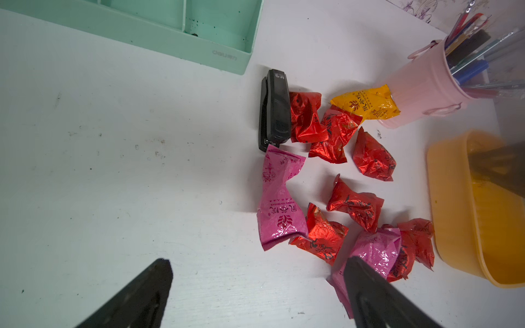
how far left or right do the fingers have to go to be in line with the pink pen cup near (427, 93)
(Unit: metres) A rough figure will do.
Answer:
0.25 meters right
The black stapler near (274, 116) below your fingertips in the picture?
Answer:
no
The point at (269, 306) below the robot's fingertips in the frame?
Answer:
yes
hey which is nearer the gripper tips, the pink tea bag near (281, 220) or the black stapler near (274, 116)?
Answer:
the pink tea bag
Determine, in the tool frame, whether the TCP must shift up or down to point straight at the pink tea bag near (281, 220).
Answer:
down
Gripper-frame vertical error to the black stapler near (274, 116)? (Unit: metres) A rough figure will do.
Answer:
0.03 meters up
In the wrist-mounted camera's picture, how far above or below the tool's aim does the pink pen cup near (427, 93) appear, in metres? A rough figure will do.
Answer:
0.05 meters up
